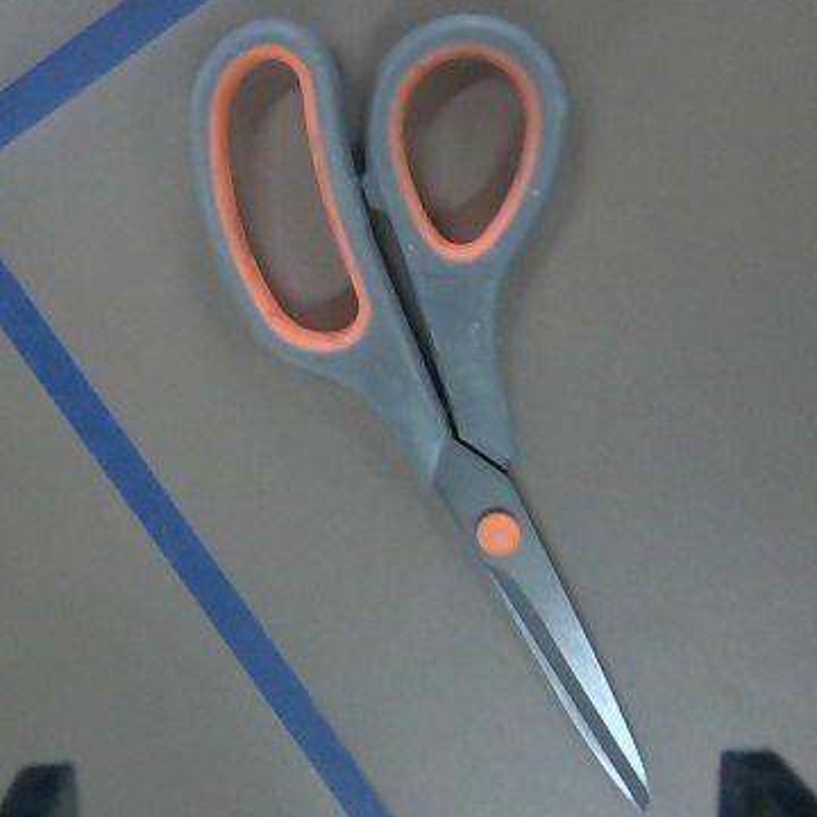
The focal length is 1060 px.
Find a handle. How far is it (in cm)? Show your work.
Pixel: (371, 355)
Opposite edges: (229, 288), (375, 242)
Size in the image = sqrt((375 - 229)**2 + (288 - 242)**2) = 153 px
Actual size ~ 3.4 cm
Distance from the camera = focal length * actual size / size in the image = 1060 * 3.4 / 153 = 23.6 cm
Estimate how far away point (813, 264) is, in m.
0.222
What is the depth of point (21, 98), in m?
0.231
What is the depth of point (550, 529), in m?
0.243
